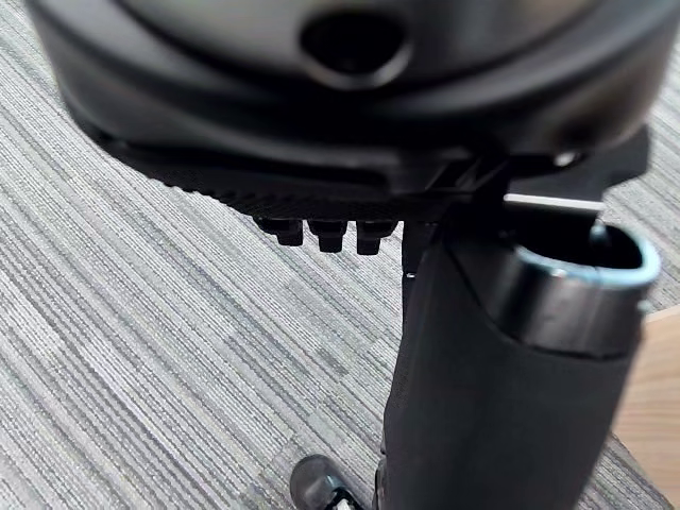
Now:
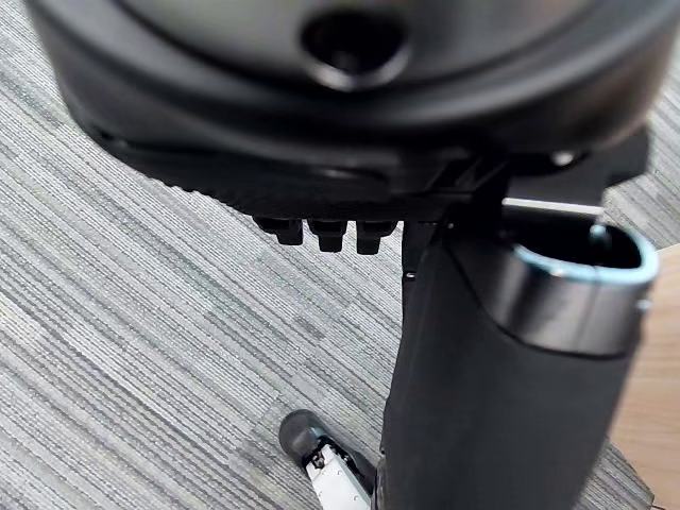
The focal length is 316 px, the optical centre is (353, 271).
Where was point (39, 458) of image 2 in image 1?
[29, 481]
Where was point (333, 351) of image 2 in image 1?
[356, 390]
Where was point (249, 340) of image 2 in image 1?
[267, 370]
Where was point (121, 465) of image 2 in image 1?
[113, 500]
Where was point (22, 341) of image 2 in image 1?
[38, 352]
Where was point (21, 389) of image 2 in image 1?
[27, 402]
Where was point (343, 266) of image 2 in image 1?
[372, 299]
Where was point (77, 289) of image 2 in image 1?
[102, 304]
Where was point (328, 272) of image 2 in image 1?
[356, 304]
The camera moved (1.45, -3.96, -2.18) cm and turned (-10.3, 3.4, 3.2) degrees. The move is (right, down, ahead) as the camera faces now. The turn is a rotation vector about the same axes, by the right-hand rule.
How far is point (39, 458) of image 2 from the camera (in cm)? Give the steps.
In image 1: (29, 481)
Lens distortion: too large to triangulate
Depth ~ 41.6 cm
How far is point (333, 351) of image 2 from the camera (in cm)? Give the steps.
In image 1: (356, 390)
Lens distortion: small
With the camera's turn undone = (356, 390) rotated by (10.3, -3.4, -3.2) degrees = (342, 329)
Parallax in y = 329 - 351 = -22 px
Pixels from centre = 329 - 271 = 58 px
Depth = (focal length * move down - pixels from centre * move ahead) / parallax = (316 * (-3.96) - 58 * (-2.18)) / (-22) = (-1251.36 - (-126.44)) / (-22) = -1124.92 / (-22) = 51.1 cm
